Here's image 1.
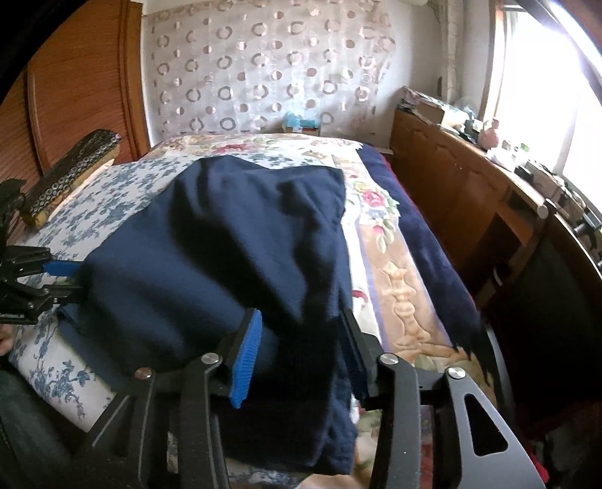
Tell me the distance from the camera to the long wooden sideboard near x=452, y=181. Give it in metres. about 1.15 metres
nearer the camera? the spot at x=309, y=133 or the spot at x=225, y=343 the spot at x=225, y=343
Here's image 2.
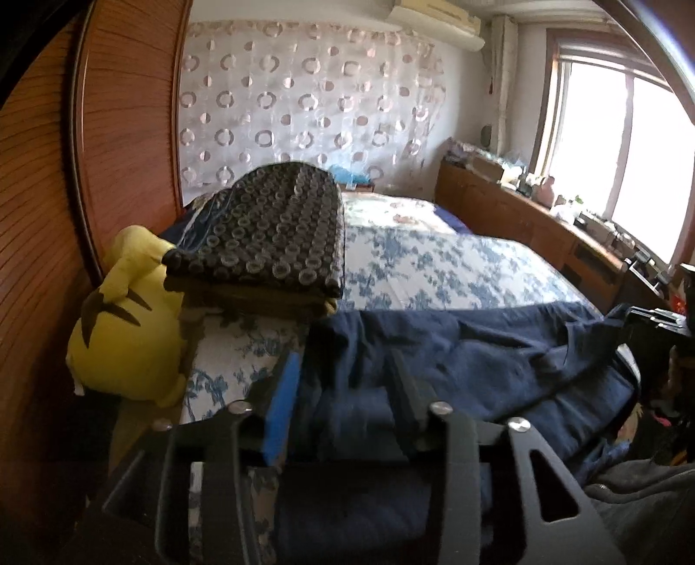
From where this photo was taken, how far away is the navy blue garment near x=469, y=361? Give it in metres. about 0.23 metres
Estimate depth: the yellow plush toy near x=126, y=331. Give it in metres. about 0.33 metres
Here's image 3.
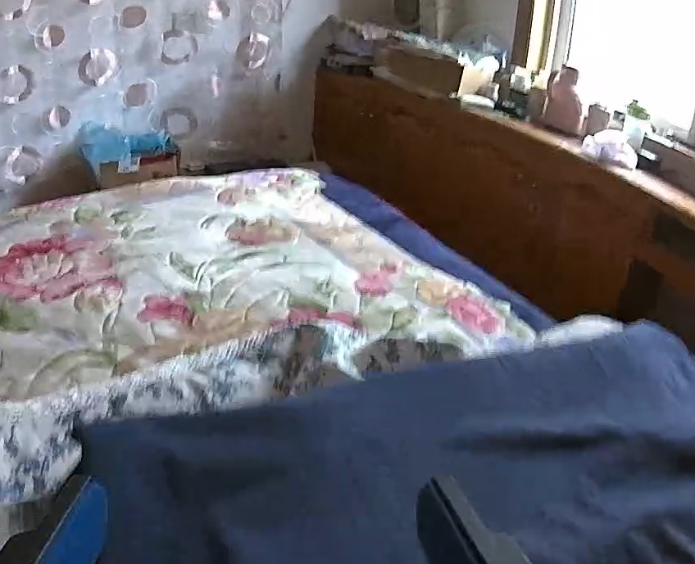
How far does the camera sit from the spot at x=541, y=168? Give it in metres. about 1.40 metres
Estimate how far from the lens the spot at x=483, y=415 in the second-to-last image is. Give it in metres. about 0.18 metres
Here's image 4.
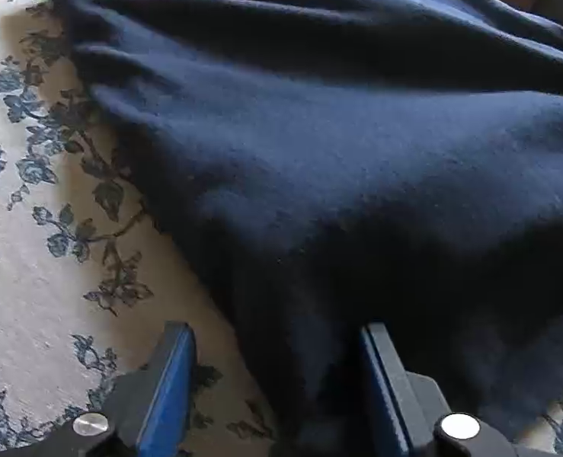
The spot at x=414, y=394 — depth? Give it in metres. about 0.09 metres
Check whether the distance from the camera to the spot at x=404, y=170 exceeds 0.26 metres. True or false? false
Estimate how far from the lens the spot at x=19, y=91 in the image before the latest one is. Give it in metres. about 1.40 metres
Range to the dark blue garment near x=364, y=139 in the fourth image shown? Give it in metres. about 0.14 metres
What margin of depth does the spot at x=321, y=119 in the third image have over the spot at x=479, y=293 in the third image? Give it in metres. about 1.21 metres
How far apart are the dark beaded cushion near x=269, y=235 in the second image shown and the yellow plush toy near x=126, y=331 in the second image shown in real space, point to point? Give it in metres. about 0.29 metres
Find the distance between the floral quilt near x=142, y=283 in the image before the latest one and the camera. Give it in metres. about 0.84 metres
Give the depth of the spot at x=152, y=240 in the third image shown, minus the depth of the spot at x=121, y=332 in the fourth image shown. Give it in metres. 0.86 metres
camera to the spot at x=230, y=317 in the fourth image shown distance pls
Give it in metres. about 0.14 metres
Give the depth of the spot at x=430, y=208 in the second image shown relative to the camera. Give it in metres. about 1.54 metres
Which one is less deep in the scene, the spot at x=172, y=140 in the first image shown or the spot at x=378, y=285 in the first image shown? the spot at x=378, y=285 in the first image shown
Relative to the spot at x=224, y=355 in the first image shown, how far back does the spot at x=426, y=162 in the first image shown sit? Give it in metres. about 1.33 metres
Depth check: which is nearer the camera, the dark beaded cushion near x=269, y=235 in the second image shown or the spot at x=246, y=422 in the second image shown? the spot at x=246, y=422 in the second image shown
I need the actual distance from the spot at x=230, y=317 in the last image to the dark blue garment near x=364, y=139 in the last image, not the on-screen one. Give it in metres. about 0.07 metres
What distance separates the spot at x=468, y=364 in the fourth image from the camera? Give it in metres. about 0.12 metres
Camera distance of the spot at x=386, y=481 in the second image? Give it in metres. about 0.14 metres
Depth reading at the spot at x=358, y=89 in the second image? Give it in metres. about 1.63 metres
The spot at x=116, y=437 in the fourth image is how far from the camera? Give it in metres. about 0.07 metres
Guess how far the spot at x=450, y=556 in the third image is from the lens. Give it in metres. about 0.09 metres
